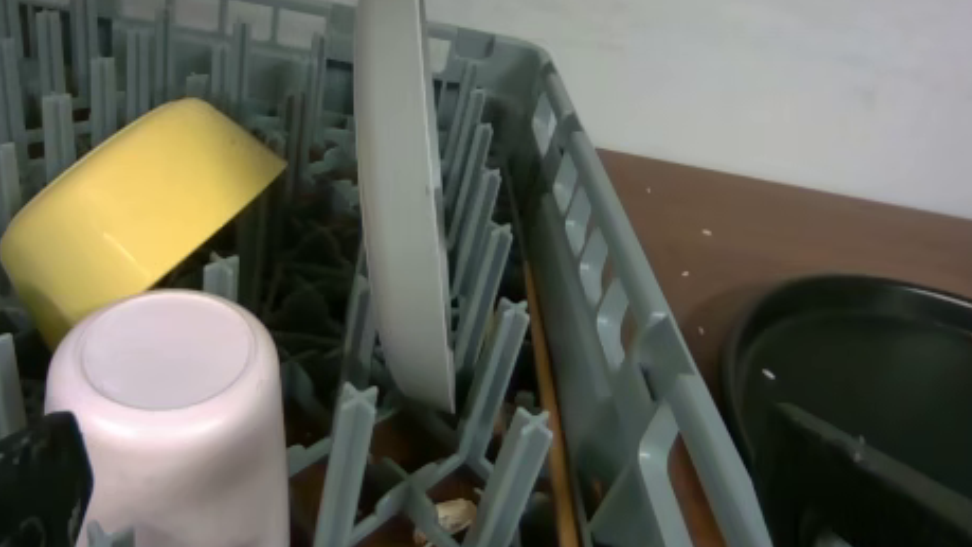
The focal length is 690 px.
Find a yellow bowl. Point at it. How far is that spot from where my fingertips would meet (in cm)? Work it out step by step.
Where the fingertips would meet: pixel (421, 446), depth ≈ 9.5 cm
Yellow bowl: pixel (109, 230), depth ≈ 24.8 cm
Ahead = object depth − fingertip depth = 24.8 − 9.5 = 15.3 cm
Right of the fingertips ≈ -11.5 cm
Down from the fingertips ≈ -2.4 cm
Total distance = √(ahead² + right² + down²) = √(15.3² + (-11.5)² + (-2.4)²) = 19.3 cm
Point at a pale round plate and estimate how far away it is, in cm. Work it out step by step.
Pixel: (394, 94)
Edge pixels: (361, 183), (439, 177)
Size in pixels = √((439 − 361)² + (183 − 177)²) = 78 px
Real size ≈ 2.4 cm
Distance from the camera = focal length × real size ÷ size in pixels = 690 × 2.4 ÷ 78 = 21.2 cm
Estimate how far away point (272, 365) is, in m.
0.190
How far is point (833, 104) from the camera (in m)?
0.602
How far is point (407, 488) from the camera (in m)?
0.258
